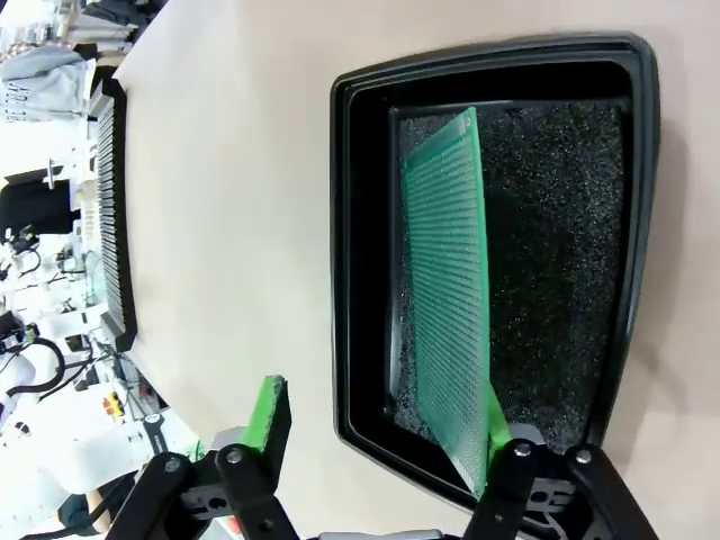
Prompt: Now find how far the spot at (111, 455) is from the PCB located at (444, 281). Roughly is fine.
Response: ~89 centimetres

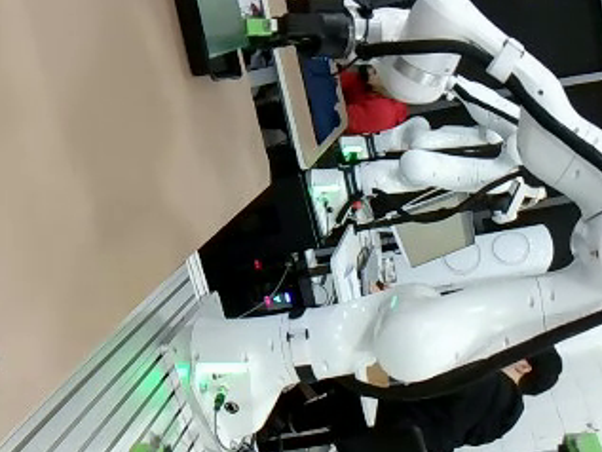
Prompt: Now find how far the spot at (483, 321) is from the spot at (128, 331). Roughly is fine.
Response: ~48 centimetres

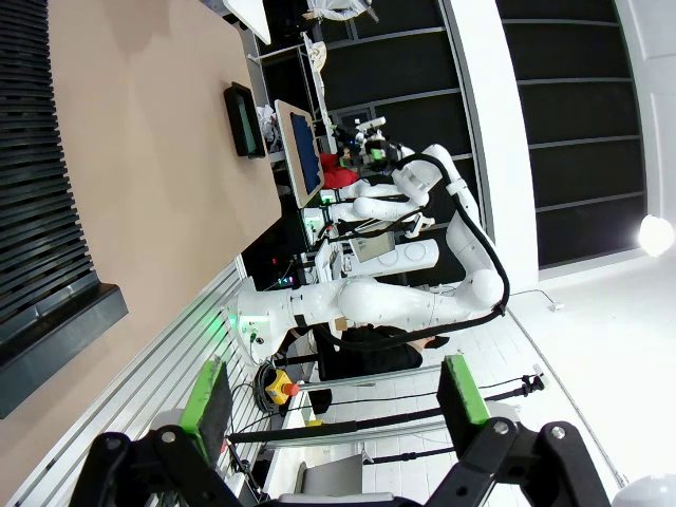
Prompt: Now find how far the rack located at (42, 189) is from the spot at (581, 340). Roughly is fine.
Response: ~439 centimetres

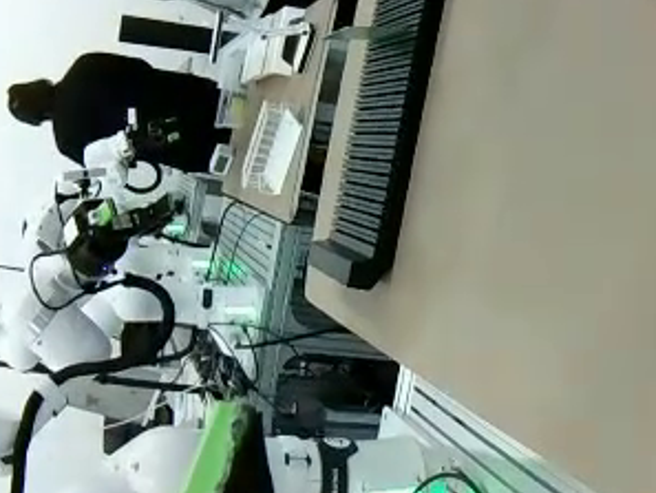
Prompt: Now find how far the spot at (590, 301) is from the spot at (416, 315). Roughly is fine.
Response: ~29 centimetres

